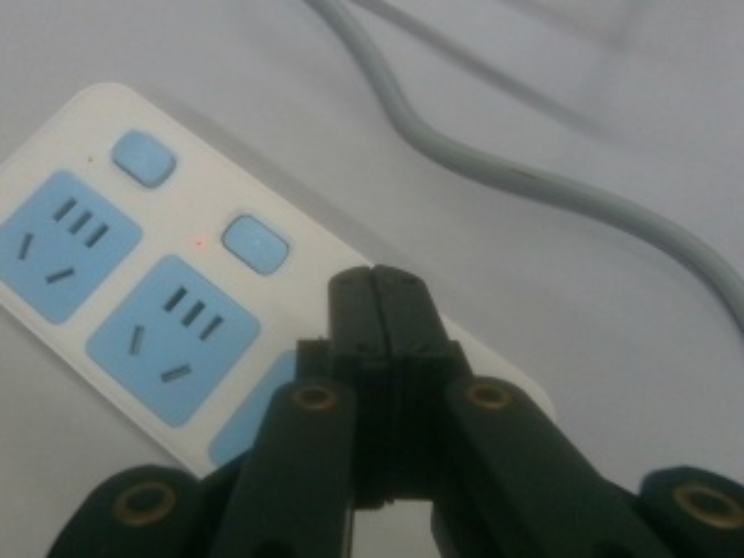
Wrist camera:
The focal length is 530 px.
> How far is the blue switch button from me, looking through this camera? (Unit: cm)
I'd say 14.6 cm.
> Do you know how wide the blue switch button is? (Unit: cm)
1.1 cm
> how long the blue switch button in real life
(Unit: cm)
I'd put the blue switch button at 1.8 cm.
